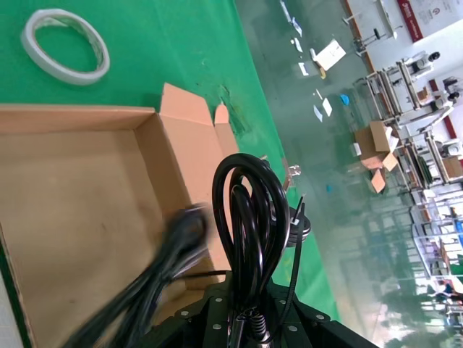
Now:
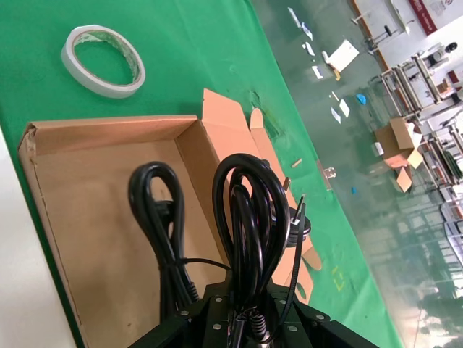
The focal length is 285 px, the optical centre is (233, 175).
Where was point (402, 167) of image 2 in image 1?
[378, 169]
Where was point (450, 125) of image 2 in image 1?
[426, 131]
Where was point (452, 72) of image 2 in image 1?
[433, 80]
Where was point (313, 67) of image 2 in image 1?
[300, 64]
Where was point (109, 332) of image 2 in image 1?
[50, 307]
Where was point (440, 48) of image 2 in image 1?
[423, 56]
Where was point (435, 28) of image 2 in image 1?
[422, 36]
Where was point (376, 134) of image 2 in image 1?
[356, 135]
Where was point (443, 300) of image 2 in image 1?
[403, 297]
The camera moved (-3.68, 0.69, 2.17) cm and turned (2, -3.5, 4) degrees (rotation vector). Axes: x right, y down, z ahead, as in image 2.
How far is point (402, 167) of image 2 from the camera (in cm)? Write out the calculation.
In image 1: (378, 169)
Lens distortion: small
Without the rotation = (378, 169) rotated by (-2, 3.5, -4) degrees = (400, 168)
Disparity in x = 400 - 402 = -2 px, too small to triangulate
Depth by eye ~ 414.3 cm
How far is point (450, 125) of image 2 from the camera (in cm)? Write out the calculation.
In image 1: (426, 131)
Lens distortion: small
Without the rotation = (426, 131) rotated by (-2, 3.5, -4) degrees = (448, 125)
Disparity in x = 448 - 450 = -2 px, too small to triangulate
Depth by eye ~ 562.1 cm
